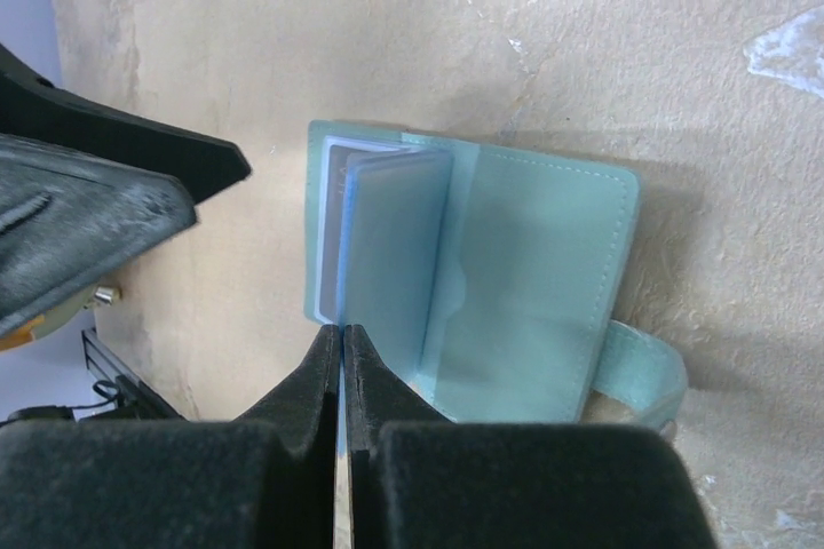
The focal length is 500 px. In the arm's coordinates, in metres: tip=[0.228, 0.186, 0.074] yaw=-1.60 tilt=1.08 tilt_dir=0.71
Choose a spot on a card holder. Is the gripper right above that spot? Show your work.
Card holder: at (468, 235)
Going straight down, the gripper lands at: (456, 307)
Gap right in the image ~ 0.004 m
Gap up in the image ~ 0.027 m
Image right, in the arm's axes = (cos(yaw), sin(yaw)) = (cos(-1.60), sin(-1.60)) = (-0.029, -1.000)
Image up, in the arm's axes = (-sin(yaw), cos(yaw)) = (1.000, -0.029)
Move = gap right * image right + gap up * image up = 0.004 * (-0.029, -1.000) + 0.027 * (1.000, -0.029) = (0.027, -0.005) m
New position = tip + move = (0.228, 0.186) + (0.027, -0.005) = (0.255, 0.181) m
Length of the move = sqrt(0.027**2 + (-0.005)**2) = 0.027 m
Lined up (within 0.02 m)? 0.027 >= 0.02, so no
